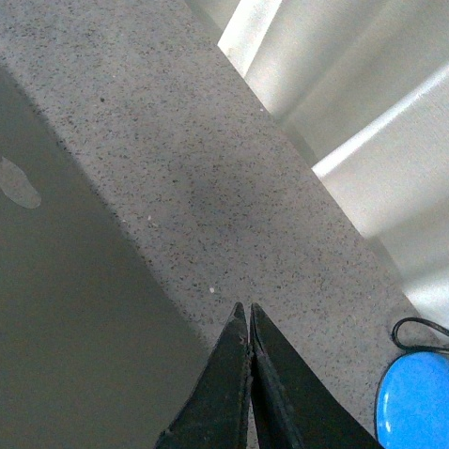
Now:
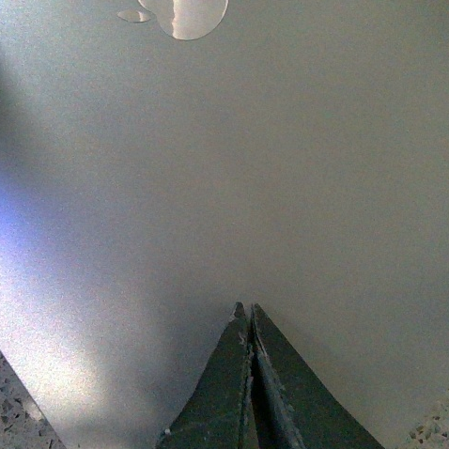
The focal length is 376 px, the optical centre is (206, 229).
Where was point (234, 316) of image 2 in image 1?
on the gripper
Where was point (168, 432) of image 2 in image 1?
on the gripper
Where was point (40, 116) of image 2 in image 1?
out of view
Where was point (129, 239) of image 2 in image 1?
out of view
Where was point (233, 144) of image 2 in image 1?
out of view
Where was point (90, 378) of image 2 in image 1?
out of view
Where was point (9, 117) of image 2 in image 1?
out of view
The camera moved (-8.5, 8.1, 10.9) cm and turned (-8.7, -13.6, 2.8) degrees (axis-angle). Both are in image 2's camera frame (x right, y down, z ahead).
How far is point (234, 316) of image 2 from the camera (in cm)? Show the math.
Match in image 1: it moves with the camera, so can't triangulate
Depth by eye ≈ 8.7 cm
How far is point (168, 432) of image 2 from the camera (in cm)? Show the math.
Match in image 1: it moves with the camera, so can't triangulate
Depth by eye ≈ 5.9 cm
